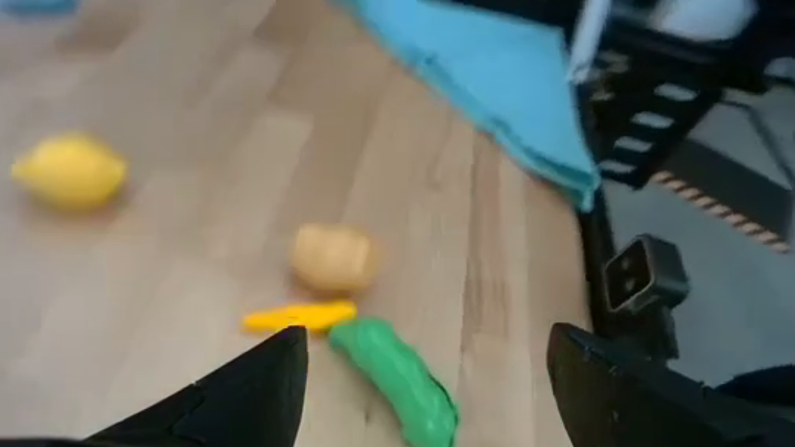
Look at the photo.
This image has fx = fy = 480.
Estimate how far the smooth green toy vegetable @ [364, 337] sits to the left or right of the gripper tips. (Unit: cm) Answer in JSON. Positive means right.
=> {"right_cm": -1.6}
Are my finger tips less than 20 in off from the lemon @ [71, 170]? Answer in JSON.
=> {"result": true}
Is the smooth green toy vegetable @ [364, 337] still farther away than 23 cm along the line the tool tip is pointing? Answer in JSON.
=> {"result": false}
